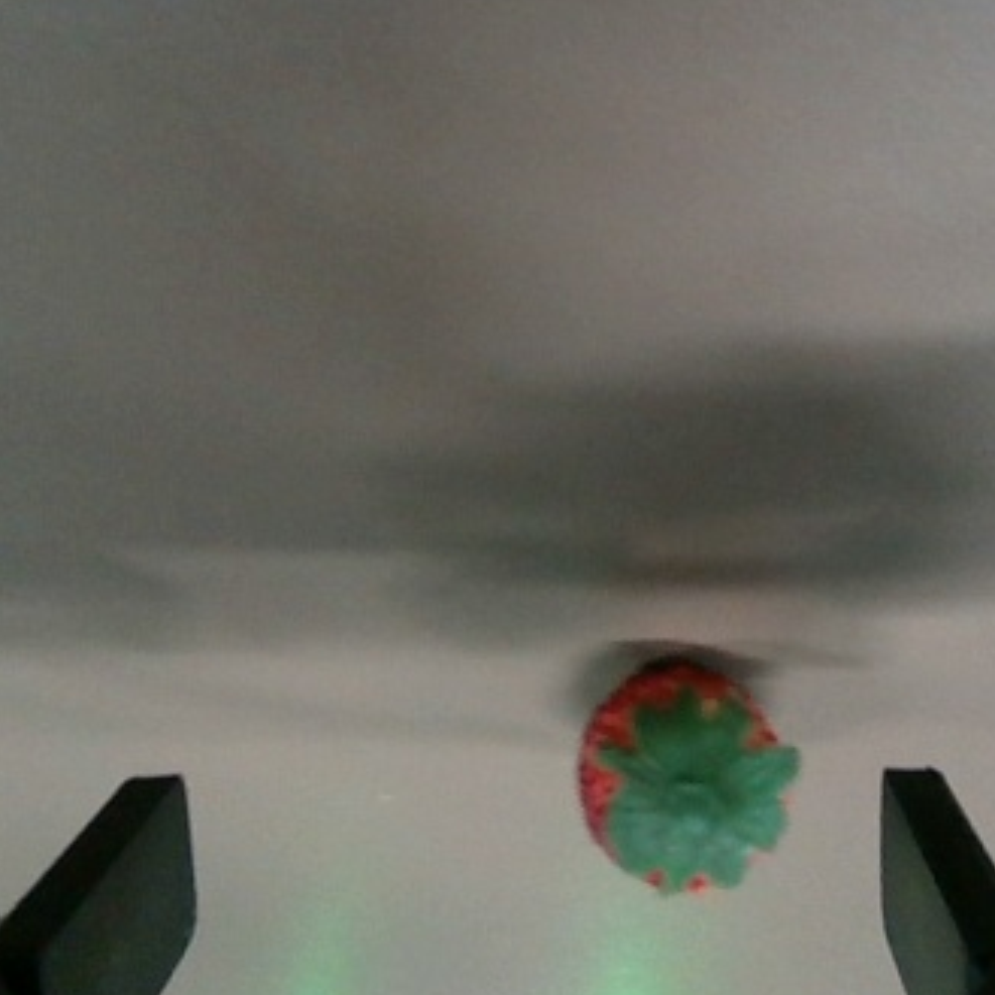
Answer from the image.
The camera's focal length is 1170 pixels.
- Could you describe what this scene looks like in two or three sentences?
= A red strawberry with a green leafy cap sits on a pale, slightly shiny surface, with dark gripper fingers showing at the lower left and lower right. Behind it, the view is grey and blurry with soft dark shadows. Faint green glows appear on the surface along the bottom edge.
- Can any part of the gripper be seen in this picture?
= Yes, its dark fingers are visible near the bottom corners.
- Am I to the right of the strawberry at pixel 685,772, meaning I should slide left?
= No.
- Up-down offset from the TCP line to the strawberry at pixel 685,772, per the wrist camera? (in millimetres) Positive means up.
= +3
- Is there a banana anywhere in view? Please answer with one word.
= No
